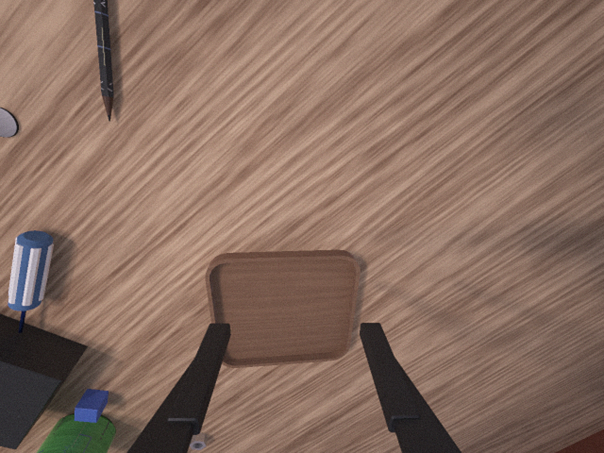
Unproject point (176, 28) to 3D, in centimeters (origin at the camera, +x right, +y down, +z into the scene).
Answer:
(-8.4, -13.3, 17.8)

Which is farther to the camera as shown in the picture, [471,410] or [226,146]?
[471,410]

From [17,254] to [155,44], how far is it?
7.51 inches

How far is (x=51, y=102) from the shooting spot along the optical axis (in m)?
0.187

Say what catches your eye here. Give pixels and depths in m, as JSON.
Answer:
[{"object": "screwdriver", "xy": [29, 272], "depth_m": 0.214}, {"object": "coin", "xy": [8, 124], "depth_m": 0.188}, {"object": "nut", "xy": [198, 442], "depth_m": 0.345}, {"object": "cube", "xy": [91, 406], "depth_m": 0.286}, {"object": "pencil", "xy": [104, 54], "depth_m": 0.173}, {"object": "tray", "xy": [284, 305], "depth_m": 0.279}]

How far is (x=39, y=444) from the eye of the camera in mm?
329

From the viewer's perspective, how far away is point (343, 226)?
252mm

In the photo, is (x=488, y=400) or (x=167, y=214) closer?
(x=167, y=214)

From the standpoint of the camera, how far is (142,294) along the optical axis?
0.848ft

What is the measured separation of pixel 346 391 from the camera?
13.86 inches

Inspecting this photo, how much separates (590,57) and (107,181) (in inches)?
15.81

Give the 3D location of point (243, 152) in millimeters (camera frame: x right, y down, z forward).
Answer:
(-47, -60, 215)

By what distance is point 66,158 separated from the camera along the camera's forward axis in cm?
20.2

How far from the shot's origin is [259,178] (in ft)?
0.737

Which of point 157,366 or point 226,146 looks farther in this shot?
point 157,366

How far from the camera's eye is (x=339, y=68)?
198 mm

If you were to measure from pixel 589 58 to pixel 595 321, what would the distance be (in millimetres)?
331

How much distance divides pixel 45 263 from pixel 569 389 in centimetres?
68.9
